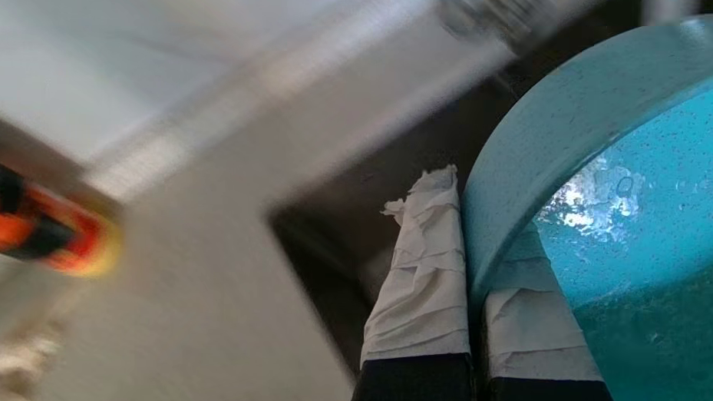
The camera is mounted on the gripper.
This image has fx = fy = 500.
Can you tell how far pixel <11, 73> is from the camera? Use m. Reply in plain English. About 0.373 meters.
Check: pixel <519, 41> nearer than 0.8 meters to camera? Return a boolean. True
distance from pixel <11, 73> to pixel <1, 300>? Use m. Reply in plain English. About 0.227 meters apart.
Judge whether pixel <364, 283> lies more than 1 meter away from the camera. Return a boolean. False
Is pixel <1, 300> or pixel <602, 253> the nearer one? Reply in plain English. pixel <602, 253>
